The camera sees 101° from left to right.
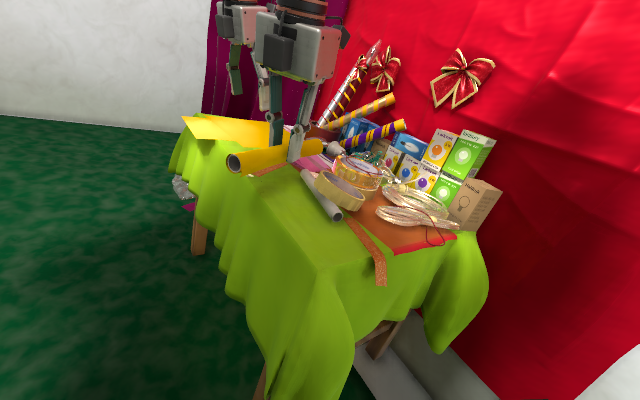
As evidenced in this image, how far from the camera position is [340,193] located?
394 millimetres

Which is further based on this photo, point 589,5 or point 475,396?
point 475,396

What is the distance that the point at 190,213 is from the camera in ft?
3.324

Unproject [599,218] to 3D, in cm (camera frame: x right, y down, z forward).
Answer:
(43.2, 2.9, 40.8)

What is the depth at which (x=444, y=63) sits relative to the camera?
0.593 meters

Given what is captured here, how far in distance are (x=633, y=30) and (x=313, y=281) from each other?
57.0 cm

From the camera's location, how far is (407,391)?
657 millimetres

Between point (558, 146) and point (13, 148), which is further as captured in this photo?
point (13, 148)

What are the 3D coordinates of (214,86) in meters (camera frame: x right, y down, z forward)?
(-0.611, -0.658, 1.530)

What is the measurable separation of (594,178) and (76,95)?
6.538ft

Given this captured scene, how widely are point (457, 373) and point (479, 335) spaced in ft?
0.411

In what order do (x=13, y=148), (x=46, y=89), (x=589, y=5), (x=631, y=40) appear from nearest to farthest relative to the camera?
(x=631, y=40)
(x=589, y=5)
(x=13, y=148)
(x=46, y=89)

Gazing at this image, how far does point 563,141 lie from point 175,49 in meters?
1.764

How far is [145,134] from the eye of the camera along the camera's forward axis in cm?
152.2

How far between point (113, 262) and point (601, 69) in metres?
1.114

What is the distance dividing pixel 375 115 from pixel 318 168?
0.305 meters

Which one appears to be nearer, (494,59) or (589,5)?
(589,5)

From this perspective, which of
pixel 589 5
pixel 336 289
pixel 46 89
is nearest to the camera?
pixel 336 289

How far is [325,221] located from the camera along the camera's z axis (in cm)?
38.4

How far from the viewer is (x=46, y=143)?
3.740 ft

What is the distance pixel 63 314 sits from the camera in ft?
1.893

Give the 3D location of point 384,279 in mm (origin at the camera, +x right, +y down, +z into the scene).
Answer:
(81, 100, 332)

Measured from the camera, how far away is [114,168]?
112.7 centimetres
